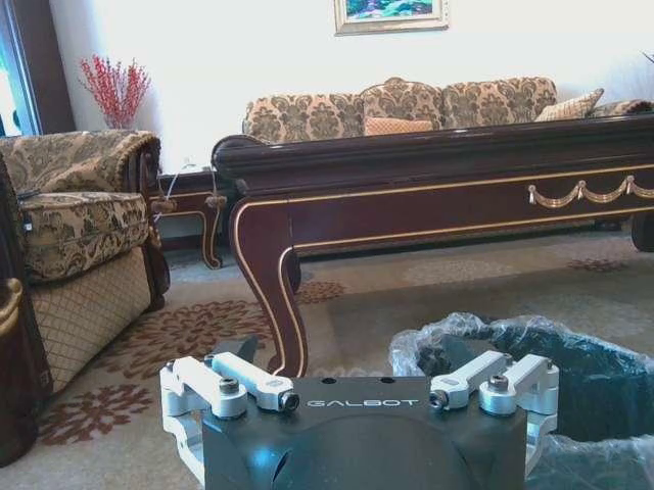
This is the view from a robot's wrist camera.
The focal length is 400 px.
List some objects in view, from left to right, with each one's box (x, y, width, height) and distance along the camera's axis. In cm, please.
- patterned sofa: [0, 131, 169, 266], 89.9 cm
- red branch decoration: [80, 55, 70, 74], 258.0 cm
- wooden side table: [149, 172, 78, 96], 202.7 cm
- dark wood coffee table: [213, 114, 441, 262], 79.2 cm
- patterned sofa: [243, 78, 409, 66], 250.3 cm
- throw pillow: [365, 117, 68, 19], 251.0 cm
- trash can: [389, 313, 265, 177], 43.8 cm
- throw pillow: [535, 89, 69, 32], 220.9 cm

